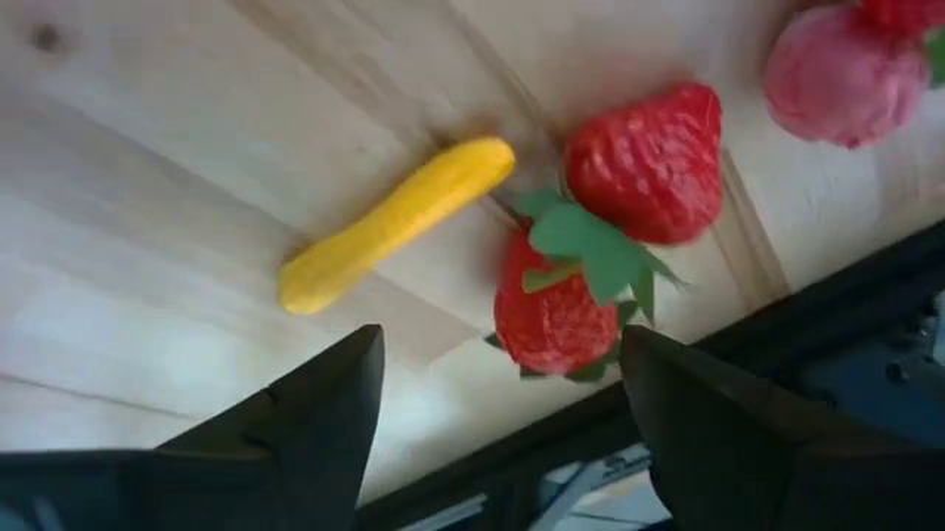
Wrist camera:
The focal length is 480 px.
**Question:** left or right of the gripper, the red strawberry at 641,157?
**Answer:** right

